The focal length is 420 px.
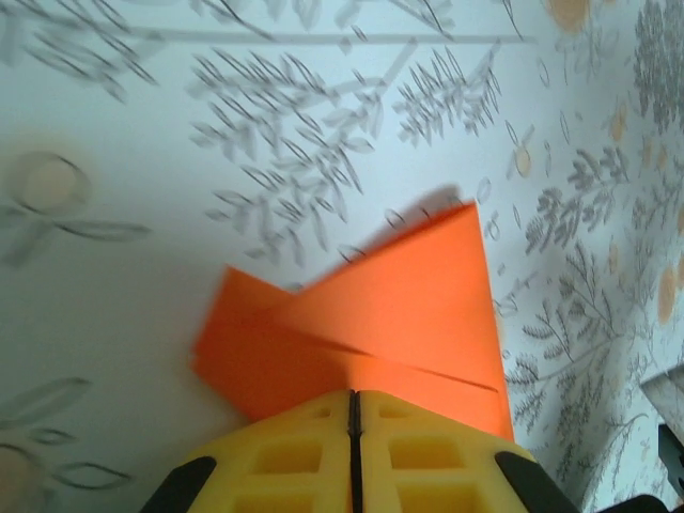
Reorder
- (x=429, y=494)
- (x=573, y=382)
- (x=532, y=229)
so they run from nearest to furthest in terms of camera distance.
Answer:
(x=429, y=494) → (x=532, y=229) → (x=573, y=382)

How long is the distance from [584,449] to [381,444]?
17.9 cm

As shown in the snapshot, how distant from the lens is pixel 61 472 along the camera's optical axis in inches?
2.41

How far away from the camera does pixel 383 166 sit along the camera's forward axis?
0.324 feet

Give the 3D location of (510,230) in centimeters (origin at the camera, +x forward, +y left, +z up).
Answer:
(13.8, -5.5, 0.9)

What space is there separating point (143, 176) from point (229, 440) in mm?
45

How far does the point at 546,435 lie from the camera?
0.17 m

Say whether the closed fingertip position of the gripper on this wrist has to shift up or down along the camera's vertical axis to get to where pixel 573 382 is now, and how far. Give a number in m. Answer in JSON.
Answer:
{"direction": "down", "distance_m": 0.021}

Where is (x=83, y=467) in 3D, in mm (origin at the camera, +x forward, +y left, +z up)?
(63, 40, -32)

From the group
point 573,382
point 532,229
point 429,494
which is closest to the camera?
point 429,494

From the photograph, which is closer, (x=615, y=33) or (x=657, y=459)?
(x=615, y=33)

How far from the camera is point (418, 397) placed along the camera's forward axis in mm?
110

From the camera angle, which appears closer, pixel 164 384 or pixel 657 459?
pixel 164 384

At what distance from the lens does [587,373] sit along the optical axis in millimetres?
191

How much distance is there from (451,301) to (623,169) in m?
0.15

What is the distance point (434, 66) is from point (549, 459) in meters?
0.16

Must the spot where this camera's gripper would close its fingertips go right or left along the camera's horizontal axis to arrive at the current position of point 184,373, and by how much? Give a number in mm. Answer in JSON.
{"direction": "left", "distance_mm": 30}

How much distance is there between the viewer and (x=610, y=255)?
20.0cm

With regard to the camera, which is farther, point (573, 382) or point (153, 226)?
point (573, 382)

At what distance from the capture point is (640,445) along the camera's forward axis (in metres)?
0.26

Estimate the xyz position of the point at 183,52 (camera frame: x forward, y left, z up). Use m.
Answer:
(0.068, 0.027, 0.034)

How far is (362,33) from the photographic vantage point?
0.09m

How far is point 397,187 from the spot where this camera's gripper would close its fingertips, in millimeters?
53

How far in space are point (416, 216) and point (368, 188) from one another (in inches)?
0.71

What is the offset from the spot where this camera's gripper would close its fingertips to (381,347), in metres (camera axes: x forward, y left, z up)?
(0.006, -0.007, 0.013)

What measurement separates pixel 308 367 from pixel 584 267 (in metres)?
0.15

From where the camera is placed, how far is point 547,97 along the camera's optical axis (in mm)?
148
